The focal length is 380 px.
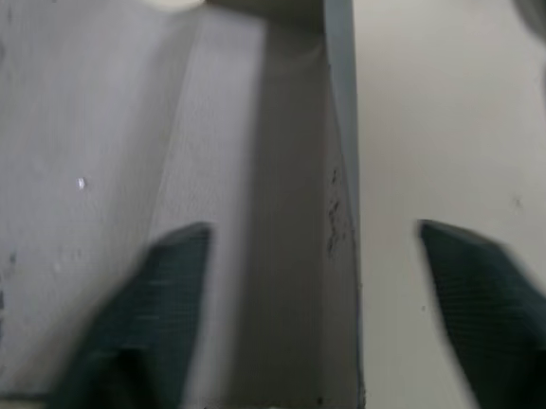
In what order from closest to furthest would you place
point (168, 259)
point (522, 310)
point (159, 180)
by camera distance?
point (522, 310)
point (168, 259)
point (159, 180)

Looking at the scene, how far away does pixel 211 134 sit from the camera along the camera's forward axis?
0.421 feet

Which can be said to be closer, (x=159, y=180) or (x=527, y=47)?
(x=159, y=180)

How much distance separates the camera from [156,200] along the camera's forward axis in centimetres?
11.4

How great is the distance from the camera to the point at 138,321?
64 millimetres

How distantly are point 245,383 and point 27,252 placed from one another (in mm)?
66

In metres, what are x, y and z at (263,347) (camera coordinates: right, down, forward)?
(-0.002, 0.038, 0.098)

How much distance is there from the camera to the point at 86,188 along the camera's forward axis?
0.111m

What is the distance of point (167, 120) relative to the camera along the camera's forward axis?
0.419ft

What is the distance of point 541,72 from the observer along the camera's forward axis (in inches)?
6.68

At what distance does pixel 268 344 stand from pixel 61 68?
0.372ft

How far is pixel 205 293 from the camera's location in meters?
0.102

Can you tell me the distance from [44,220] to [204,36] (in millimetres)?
92

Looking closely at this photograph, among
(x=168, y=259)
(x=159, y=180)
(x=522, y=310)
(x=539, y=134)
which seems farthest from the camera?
(x=539, y=134)

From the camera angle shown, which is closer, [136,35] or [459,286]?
[459,286]

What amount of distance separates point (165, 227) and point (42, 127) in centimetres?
5.1

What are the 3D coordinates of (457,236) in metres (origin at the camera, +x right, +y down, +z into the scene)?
(0.042, 0.007, 0.083)

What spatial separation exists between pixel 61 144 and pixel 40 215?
0.025 metres

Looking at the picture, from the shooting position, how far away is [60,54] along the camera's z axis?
5.09 inches

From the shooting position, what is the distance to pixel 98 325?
0.064 meters

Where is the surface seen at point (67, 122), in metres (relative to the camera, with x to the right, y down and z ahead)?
(-0.066, -0.026, 0.119)

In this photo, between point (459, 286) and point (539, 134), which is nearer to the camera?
point (459, 286)
